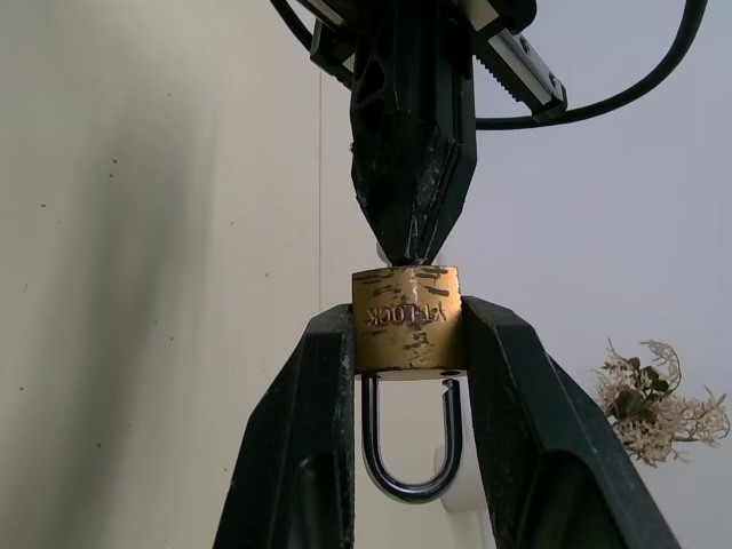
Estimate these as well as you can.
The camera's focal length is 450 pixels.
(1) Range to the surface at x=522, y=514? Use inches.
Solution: 2.5 in
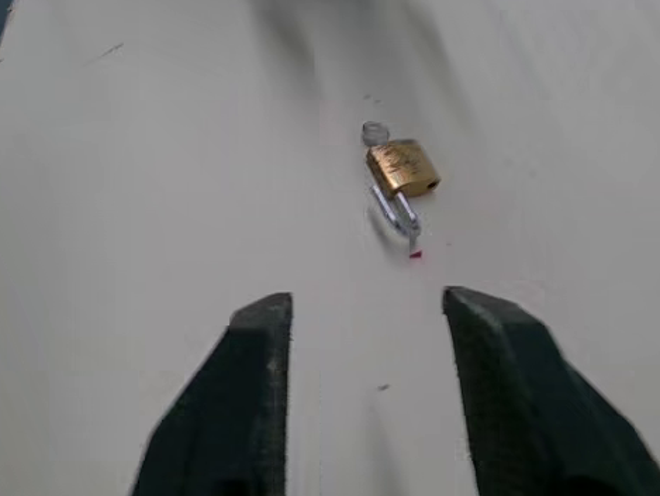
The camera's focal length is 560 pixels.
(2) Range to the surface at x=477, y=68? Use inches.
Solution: 10.8 in
